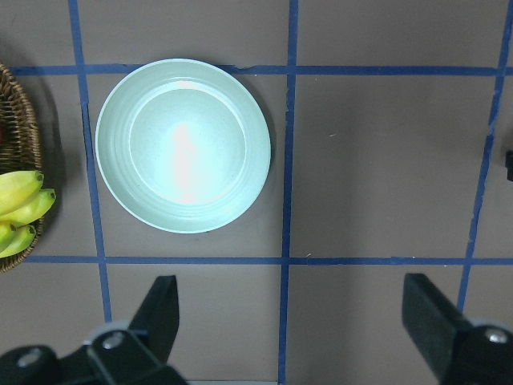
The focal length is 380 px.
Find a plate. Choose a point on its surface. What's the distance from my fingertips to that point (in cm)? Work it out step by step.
Where the fingertips would meet: pixel (289, 282), depth ≈ 15.9 cm
Plate: pixel (184, 144), depth ≈ 44.1 cm
Ahead = object depth - fingertip depth = 44.1 - 15.9 = 28.2 cm
Right of the fingertips ≈ -10.3 cm
Down from the fingertips ≈ -9.3 cm
Total distance = sqrt(ahead^2 + right^2 + down^2) = sqrt(28.2^2 + (-10.3)^2 + (-9.3)^2) = 31.4 cm
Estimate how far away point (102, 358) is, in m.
0.092
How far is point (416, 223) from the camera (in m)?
0.476
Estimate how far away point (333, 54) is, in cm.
41.9
